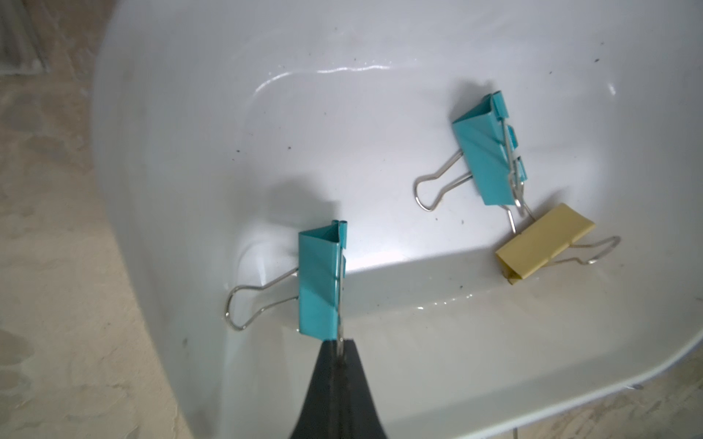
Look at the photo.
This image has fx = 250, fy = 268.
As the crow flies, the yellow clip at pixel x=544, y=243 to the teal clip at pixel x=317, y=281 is 0.14 metres.
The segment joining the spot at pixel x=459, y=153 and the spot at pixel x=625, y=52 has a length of 0.10 metres.
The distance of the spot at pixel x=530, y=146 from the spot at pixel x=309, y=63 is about 0.12 metres.
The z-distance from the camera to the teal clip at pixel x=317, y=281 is 0.12 metres.
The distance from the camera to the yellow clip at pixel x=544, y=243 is 0.15 metres.
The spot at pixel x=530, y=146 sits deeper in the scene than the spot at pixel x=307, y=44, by 0.04 metres.
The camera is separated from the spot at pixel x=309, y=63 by 0.10 metres.
